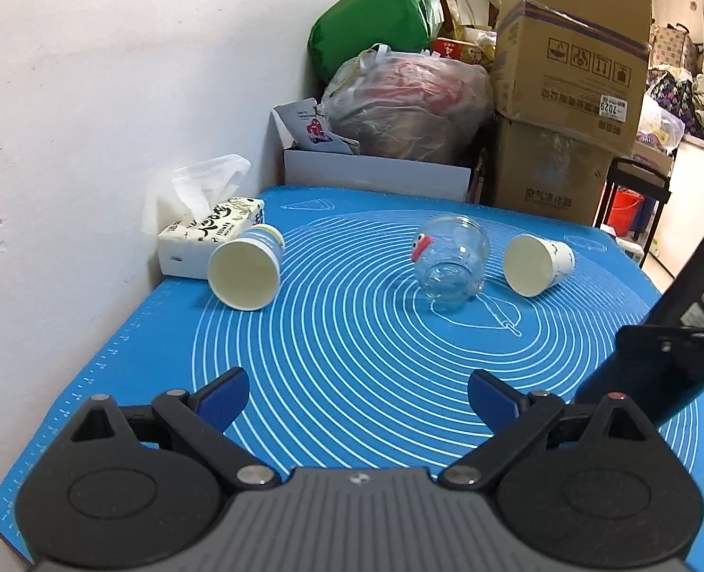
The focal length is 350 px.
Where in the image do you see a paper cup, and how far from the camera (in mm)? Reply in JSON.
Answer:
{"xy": [245, 273], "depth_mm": 308}

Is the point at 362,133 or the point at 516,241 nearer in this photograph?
the point at 516,241

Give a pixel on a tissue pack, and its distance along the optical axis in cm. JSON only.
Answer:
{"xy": [208, 237], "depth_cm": 33.6}

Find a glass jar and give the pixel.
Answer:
(452, 268)

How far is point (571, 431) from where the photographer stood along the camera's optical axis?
0.260ft

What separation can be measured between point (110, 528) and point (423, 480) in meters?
0.058

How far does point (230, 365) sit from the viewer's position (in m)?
0.261

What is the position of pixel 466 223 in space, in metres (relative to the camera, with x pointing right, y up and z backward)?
(0.111, 0.062, -0.328)

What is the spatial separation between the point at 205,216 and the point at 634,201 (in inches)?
96.75

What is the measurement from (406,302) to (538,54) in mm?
480

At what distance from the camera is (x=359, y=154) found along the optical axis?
62.7 centimetres

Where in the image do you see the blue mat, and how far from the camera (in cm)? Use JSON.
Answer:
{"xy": [360, 358], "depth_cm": 27.7}

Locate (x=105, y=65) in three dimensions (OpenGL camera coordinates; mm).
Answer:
(-229, 203, -215)

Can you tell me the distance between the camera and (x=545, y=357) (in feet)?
0.912

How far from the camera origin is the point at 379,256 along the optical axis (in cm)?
42.4

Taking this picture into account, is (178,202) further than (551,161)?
No

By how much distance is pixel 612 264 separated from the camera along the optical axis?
1.476 feet

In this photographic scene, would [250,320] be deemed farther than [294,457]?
Yes

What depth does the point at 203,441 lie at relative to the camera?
2.73 inches

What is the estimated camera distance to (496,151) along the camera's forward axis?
673 millimetres

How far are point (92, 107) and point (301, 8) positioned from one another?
0.597m
